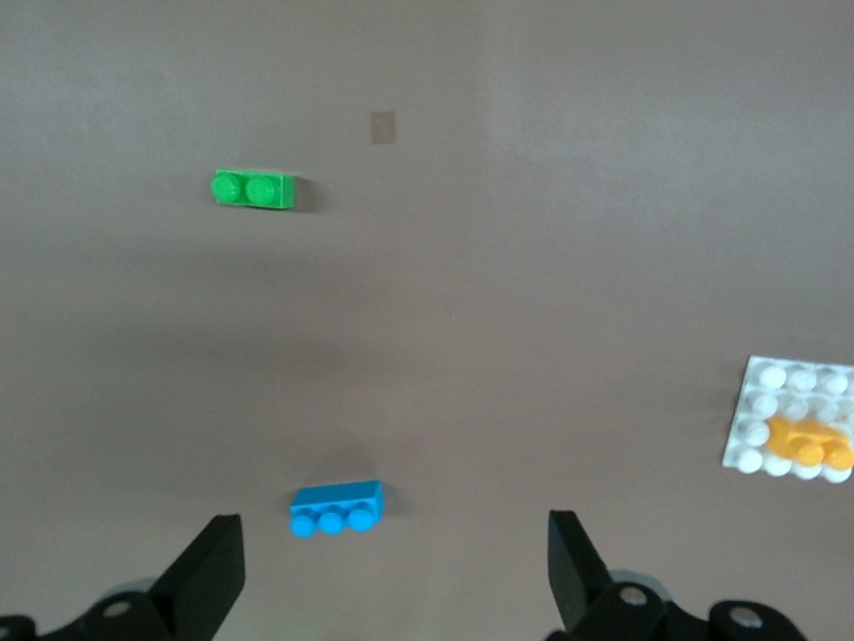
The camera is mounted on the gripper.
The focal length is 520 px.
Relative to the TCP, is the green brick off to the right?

No

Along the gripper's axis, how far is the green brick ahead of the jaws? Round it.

Roughly 33 cm ahead of the tips.

